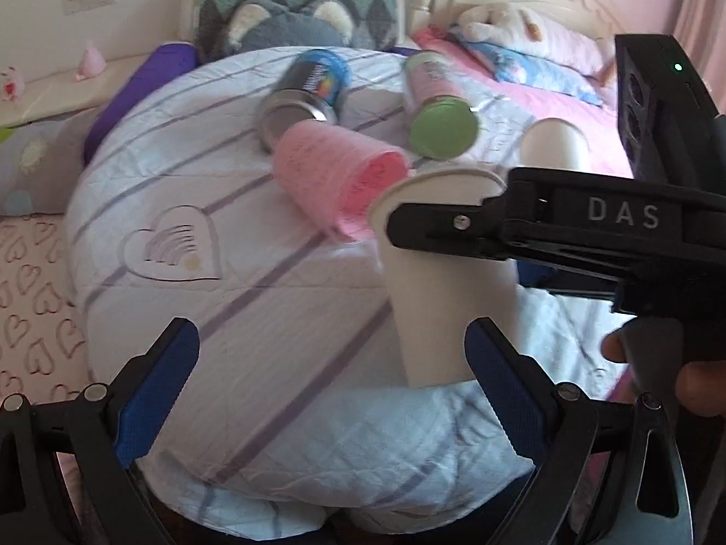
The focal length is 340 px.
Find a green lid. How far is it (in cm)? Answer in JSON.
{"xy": [445, 127], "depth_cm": 27.5}
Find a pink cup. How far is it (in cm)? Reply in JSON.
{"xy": [332, 170], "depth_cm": 18.0}
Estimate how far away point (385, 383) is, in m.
0.152
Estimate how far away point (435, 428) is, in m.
0.138
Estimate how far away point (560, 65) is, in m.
1.053
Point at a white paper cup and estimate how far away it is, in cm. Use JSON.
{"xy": [551, 142], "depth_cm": 23.7}
